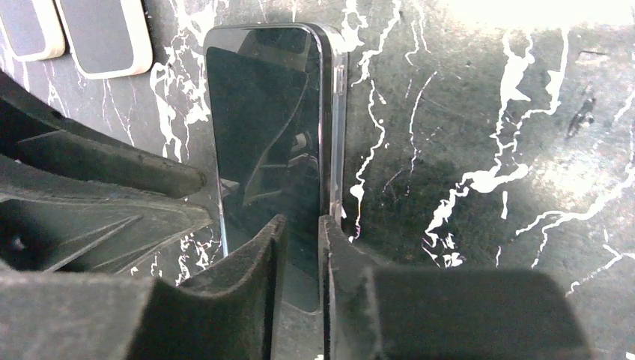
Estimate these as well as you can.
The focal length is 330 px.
How far off is point (486, 132) from whoever took this picture in meters? Answer in JSON.

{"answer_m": 0.124}

Say the depth of point (406, 28). (Unit: meters) Answer in JSON.

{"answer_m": 0.126}

Work out how far point (288, 42) is from the camera's viewpoint. (Unit: meters) Answer in JSON.

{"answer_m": 0.139}

I want the depth gap: how far behind point (554, 33) is point (156, 197) in meters? Answer in JSON.

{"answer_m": 0.058}

Work out how far point (362, 59) is from the camera's viewpoint. (Unit: meters) Answer in JSON.

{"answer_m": 0.139}

Roughly how far is point (156, 197) from point (486, 132) in the actual scene in meters? Answer in JSON.

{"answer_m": 0.153}

